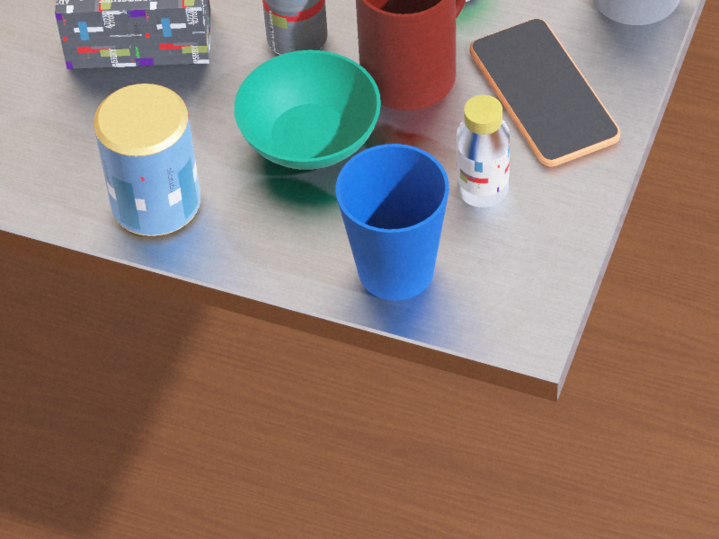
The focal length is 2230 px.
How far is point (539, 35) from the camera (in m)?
1.916
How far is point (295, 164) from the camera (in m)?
1.809
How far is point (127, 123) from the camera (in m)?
1.741
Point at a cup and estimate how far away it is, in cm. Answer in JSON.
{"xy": [394, 202], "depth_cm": 176.6}
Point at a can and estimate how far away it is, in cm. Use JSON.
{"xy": [147, 159], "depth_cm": 173.1}
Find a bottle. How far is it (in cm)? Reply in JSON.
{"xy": [483, 153], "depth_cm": 176.3}
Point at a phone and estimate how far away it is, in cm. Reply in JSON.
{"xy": [545, 92], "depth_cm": 187.7}
